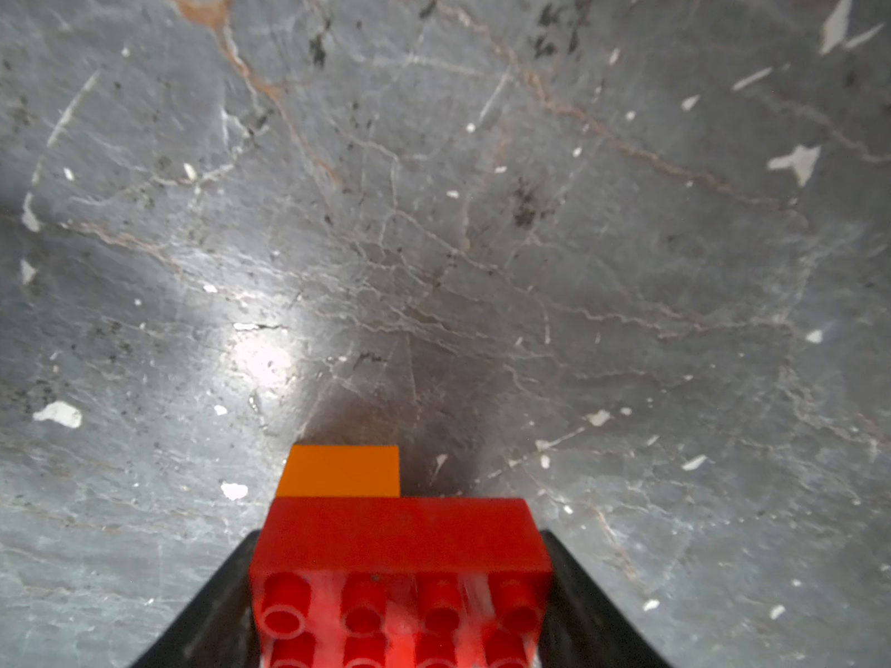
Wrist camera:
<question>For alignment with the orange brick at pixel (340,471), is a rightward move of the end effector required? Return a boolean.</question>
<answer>false</answer>
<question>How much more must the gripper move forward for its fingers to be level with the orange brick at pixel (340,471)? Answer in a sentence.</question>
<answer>For the fingertips to be even with the orange brick at pixel (340,471), the arm must advance 0.014 meters.</answer>
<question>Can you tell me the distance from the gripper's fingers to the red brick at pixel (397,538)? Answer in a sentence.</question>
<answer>The separation between the fingertips and the red brick at pixel (397,538) measures 0.015 meters.</answer>
